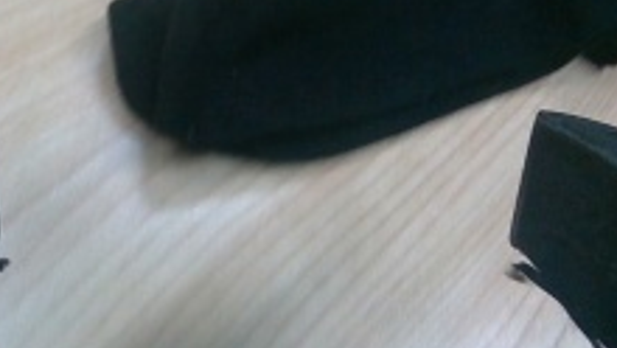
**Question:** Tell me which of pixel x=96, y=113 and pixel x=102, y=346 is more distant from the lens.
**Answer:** pixel x=96, y=113

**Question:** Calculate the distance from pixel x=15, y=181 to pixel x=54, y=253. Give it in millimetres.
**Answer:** ~23 millimetres

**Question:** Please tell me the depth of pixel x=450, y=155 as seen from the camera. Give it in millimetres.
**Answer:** ~197 millimetres

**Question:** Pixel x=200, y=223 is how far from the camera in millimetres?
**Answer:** ~160 millimetres

